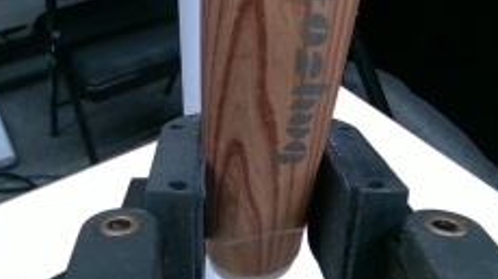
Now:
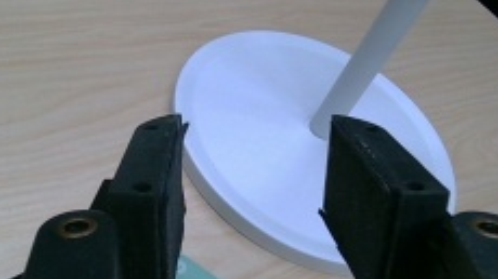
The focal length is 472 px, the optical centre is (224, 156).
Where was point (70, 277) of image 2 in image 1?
on the gripper
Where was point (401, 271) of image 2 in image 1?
on the gripper
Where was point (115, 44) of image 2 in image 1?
out of view
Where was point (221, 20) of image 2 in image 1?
out of view
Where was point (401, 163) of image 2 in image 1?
on the gripper
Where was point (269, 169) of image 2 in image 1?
out of view
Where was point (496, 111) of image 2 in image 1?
out of view
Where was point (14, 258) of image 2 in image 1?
out of view
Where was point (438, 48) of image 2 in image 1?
hidden
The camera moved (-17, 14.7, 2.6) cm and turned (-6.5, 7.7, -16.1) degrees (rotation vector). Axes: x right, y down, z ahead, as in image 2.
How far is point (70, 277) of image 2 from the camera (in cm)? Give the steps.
In image 1: it moves with the camera, so can't triangulate
Depth by eye ≈ 6.3 cm
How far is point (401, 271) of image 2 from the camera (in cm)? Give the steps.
In image 1: it moves with the camera, so can't triangulate
Depth by eye ≈ 8.3 cm
